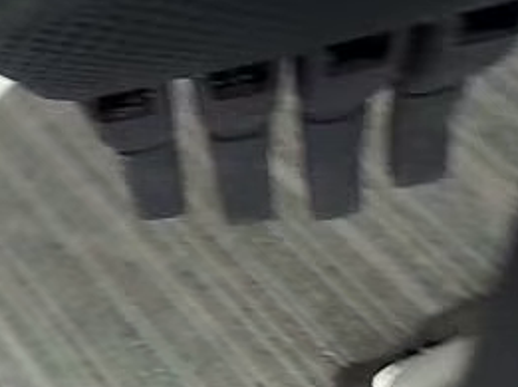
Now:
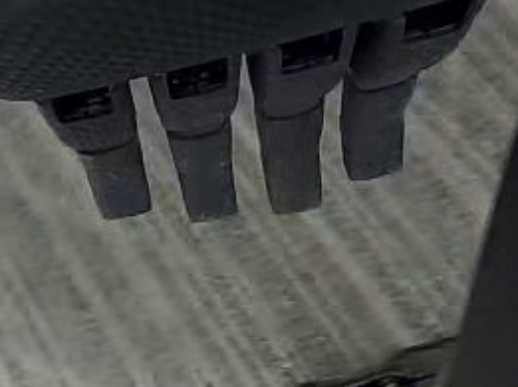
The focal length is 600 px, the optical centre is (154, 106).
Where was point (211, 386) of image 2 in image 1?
[262, 385]
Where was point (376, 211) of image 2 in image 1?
[381, 199]
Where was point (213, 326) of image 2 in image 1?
[254, 330]
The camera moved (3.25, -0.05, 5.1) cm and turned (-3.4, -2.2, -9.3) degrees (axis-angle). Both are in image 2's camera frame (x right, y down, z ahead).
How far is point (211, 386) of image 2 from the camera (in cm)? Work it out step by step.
Match in image 1: (262, 385)
Lens distortion: small
Without the rotation = (262, 385) rotated by (3.4, 2.2, 9.3) degrees = (240, 360)
Disparity in x = 240 - 211 = 29 px
Pixels from centre = 240 - 154 = 86 px
Depth = (focal length · move right - pixels from centre · move ahead) / disparity = (600 · 3.25 - 86 · 5.1) / 29 = (1950 - 438.6) / 29 = 1511.4 / 29 = 52.1 cm
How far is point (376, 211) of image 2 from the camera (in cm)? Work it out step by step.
Match in image 1: (381, 199)
Lens distortion: small
Without the rotation = (381, 199) rotated by (3.4, 2.2, 9.3) degrees = (390, 201)
Disparity in x = 390 - 376 = 14 px
Pixels from centre = 390 - 154 = 236 px
Depth = (focal length · move right - pixels from centre · move ahead) / disparity = (600 · 3.25 - 236 · 5.1) / 14 = (1950 - 1203.6) / 14 = 746.4 / 14 = 53.3 cm
